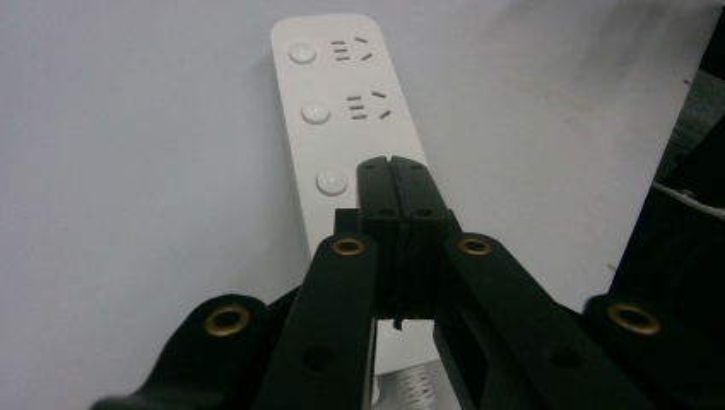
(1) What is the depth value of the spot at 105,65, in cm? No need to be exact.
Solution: 23 centimeters
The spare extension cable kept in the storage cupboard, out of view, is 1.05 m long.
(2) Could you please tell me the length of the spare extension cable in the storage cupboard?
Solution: 1.05 m
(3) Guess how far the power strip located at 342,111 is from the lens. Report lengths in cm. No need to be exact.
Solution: 20 centimeters
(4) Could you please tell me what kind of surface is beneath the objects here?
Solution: A plain, light-coloured flat surface
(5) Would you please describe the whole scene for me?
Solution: A white power strip with round buttons beside its sockets lies on a pale, flat surface. A black gripper with brass-coloured rings at its joints reaches in from the bottom of the photo, covering part of the strip. A dark area is visible beyond the surface's edge on the right.
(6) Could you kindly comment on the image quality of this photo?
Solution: The photo is somewhat dim and grainy, with slightly soft detail.
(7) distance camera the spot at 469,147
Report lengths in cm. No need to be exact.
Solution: 24 centimeters
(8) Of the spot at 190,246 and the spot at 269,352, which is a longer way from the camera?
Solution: The spot at 190,246
